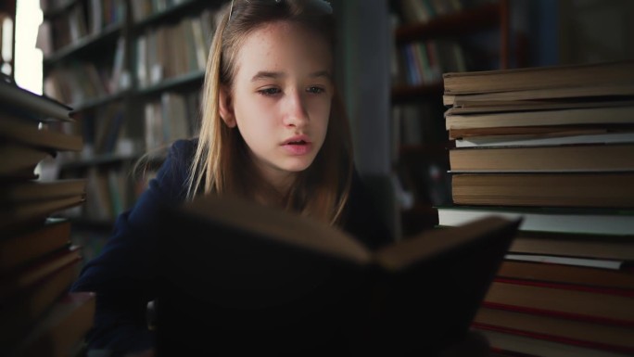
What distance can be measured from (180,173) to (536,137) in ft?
2.08

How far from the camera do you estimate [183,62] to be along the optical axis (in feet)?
6.46

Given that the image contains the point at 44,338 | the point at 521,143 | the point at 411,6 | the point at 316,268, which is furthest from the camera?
the point at 411,6

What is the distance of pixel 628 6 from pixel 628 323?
1.81 metres

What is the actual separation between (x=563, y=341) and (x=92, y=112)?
295 centimetres

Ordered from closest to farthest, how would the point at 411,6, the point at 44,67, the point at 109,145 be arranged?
the point at 411,6 < the point at 109,145 < the point at 44,67

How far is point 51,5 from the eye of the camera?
299 centimetres

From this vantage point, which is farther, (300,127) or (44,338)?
(300,127)

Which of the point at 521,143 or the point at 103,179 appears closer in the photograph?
the point at 521,143

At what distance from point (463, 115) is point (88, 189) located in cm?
268

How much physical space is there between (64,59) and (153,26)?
3.53ft

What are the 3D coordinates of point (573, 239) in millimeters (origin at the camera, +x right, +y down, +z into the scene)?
(286, 68, 449)

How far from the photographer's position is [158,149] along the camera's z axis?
3.24ft

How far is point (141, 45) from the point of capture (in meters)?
2.20

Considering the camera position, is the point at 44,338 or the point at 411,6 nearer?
the point at 44,338

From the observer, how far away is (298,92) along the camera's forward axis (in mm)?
618

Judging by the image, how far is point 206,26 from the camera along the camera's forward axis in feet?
5.96

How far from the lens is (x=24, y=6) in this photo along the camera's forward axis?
1103mm

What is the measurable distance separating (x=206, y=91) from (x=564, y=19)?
1.45 metres

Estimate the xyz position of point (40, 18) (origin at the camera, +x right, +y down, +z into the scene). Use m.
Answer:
(-1.15, -0.67, 1.67)

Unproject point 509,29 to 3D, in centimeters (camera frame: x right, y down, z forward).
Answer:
(80, -62, 169)

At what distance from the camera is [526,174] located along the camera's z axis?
49 centimetres

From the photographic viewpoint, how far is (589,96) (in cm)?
47
